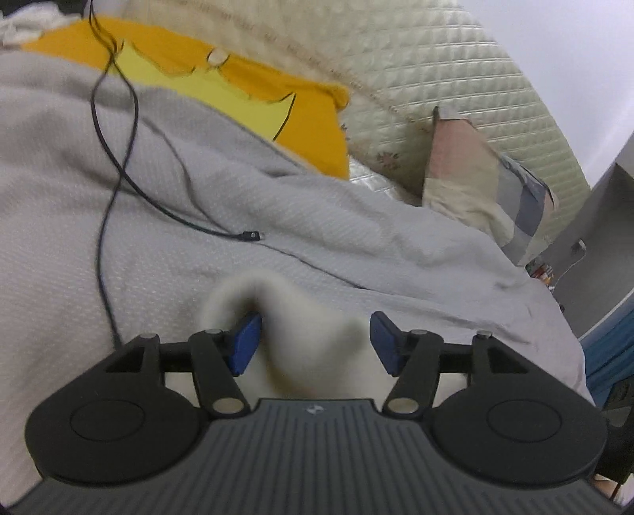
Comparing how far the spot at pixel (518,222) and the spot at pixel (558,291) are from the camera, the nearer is the spot at pixel (518,222).
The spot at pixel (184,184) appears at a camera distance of 10.7 in.
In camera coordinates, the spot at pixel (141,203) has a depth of 9.8 in.
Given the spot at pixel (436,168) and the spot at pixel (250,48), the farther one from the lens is the spot at pixel (436,168).
